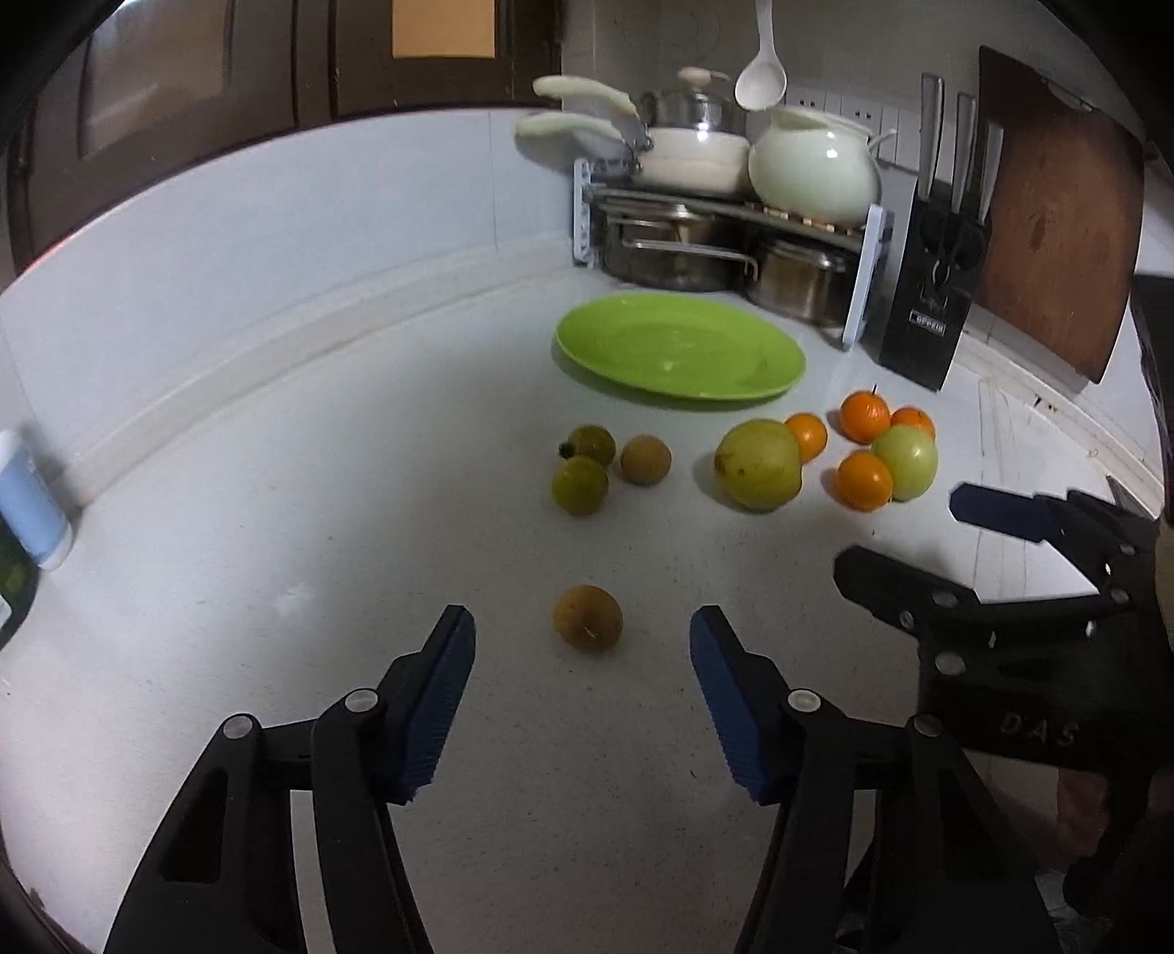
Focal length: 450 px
Q: From the black knife block @ (x=939, y=276), how far is the small brownish fruit @ (x=588, y=617)? Report lengths in centimeters. Digits only.
A: 46.5
Q: What is the distance between the camera and the large yellow-green fruit @ (x=756, y=459)? Report lengths in centimeters. Digits only.
A: 22.0
Q: I'd like to know which is nearer the camera: the black knife block or the small brownish fruit @ (x=588, y=617).
A: small brownish fruit
Q: What depth does the camera see the green plate at? Report lengths in centimeters. Digits only.
A: 39.0
Q: Do you know how wide the small brownish fruit @ (x=588, y=617) is? Report lengths in centimeters. Digits only.
A: 2.8
